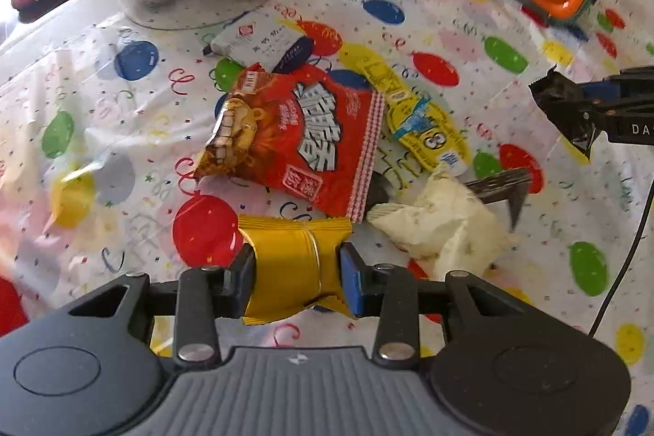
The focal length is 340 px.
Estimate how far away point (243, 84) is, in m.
0.223
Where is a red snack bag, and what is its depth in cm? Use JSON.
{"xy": [302, 134], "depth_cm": 20.4}
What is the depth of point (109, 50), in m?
0.282
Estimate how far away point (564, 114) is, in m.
0.198
